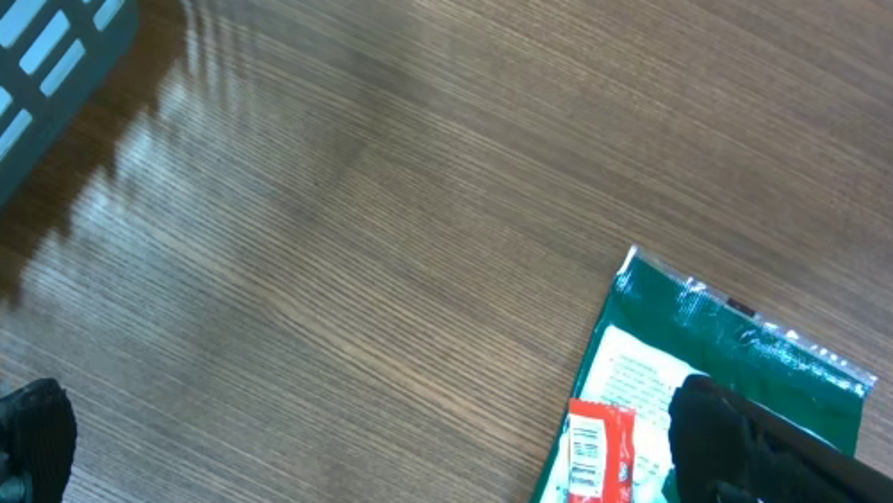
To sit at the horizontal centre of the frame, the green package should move left.
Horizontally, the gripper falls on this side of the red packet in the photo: left
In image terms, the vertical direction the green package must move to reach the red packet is down.
